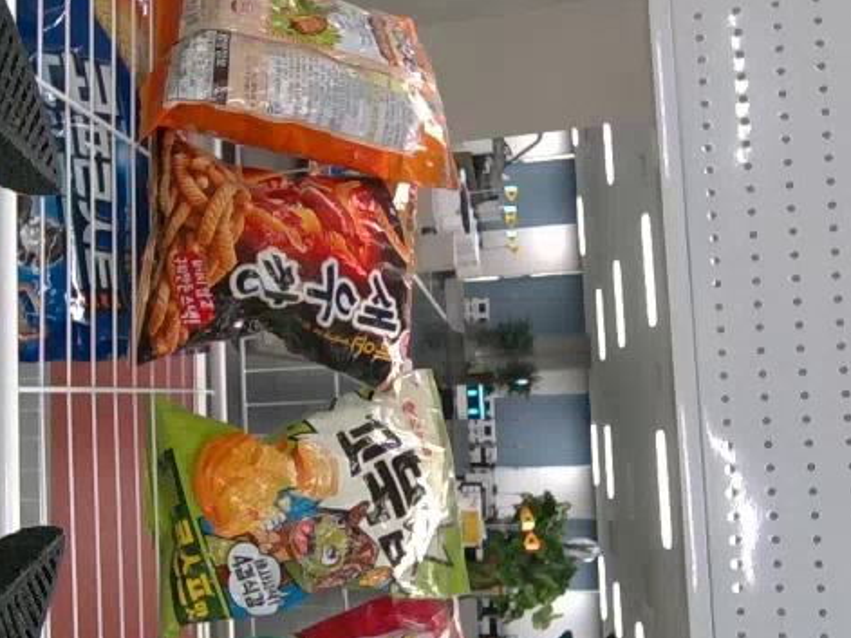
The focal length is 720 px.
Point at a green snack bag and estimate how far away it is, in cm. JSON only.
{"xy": [344, 501], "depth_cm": 48.1}
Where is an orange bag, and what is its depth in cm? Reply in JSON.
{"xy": [277, 67], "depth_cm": 46.9}
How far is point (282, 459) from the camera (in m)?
0.468
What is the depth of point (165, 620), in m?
0.457
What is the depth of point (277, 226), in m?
0.466
